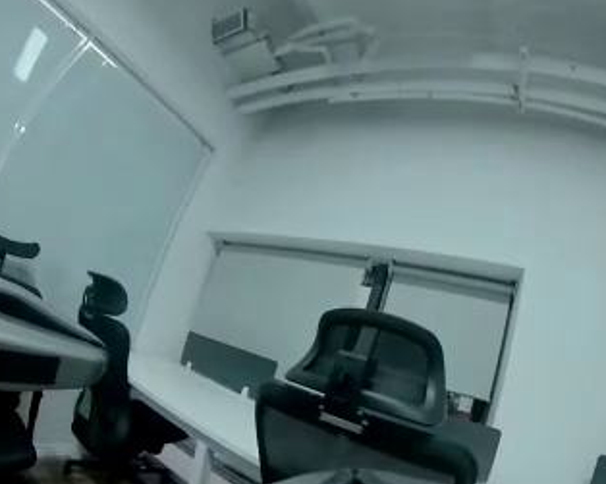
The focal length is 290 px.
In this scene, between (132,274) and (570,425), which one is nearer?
(570,425)

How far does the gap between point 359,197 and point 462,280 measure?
0.840m

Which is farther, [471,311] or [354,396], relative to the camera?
[471,311]

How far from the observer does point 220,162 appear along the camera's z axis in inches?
100.78

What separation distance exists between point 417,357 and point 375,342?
91 mm

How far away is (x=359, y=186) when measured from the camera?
6.520 feet

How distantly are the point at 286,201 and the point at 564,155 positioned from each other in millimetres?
1895

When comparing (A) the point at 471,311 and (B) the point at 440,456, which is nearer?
(B) the point at 440,456

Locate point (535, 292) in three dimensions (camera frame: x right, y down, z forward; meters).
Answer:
(1.137, 0.185, 1.157)

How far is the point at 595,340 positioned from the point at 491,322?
554 millimetres

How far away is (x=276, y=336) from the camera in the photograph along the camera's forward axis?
187.2 centimetres

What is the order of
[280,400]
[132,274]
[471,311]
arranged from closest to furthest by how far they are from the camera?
[280,400] → [471,311] → [132,274]

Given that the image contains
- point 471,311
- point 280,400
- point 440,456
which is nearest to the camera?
point 440,456

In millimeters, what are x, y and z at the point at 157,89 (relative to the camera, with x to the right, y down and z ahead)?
(-1053, -1133, 2077)

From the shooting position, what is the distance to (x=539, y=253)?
124.0cm

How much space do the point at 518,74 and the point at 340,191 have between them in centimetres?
133.3

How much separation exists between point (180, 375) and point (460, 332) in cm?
168.6

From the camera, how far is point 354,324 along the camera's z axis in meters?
0.574

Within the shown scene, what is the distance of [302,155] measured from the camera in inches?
95.06

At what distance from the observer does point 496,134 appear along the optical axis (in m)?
1.722

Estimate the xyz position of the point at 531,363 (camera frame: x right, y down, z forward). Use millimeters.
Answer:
(1049, 505, 1005)

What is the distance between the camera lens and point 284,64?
2.441m

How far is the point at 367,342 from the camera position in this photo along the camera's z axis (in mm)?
556
